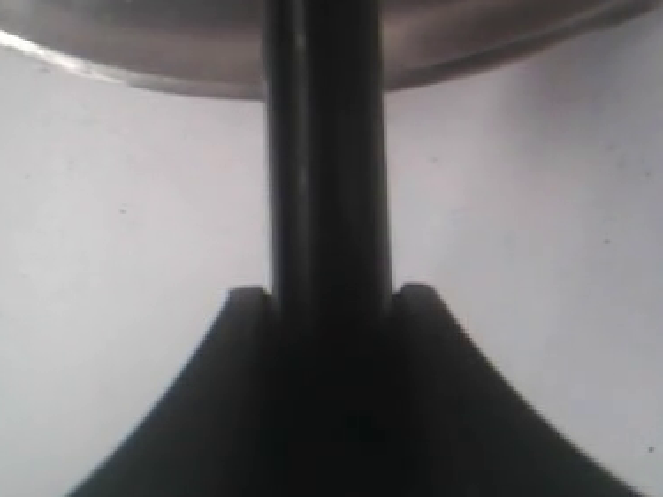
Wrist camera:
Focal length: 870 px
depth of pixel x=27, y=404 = 21 centimeters.
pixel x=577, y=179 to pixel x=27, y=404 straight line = 14 centimeters.
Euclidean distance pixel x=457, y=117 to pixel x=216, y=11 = 5 centimeters.
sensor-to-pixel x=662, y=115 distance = 15 centimeters.
